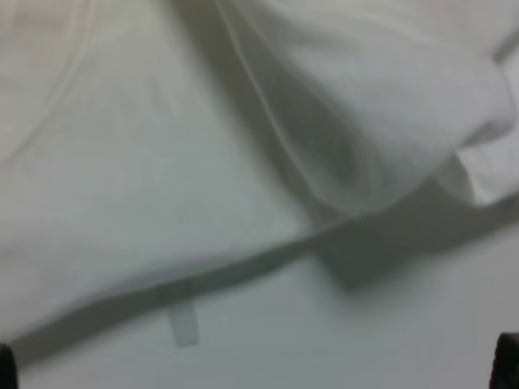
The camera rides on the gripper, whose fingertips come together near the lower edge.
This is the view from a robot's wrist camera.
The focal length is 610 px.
Input: Does reaching the white cloth at pixel 88,164 mean moving the hand left or right?
Output: left
Input: Determine the axial distance between the fingertips and the white cloth at pixel 88,164. Measure in millimetres. Just the number.
Output: 99
Input: To center the gripper's aim on the white cloth at pixel 88,164, which vertical direction in the camera picture?
Output: up
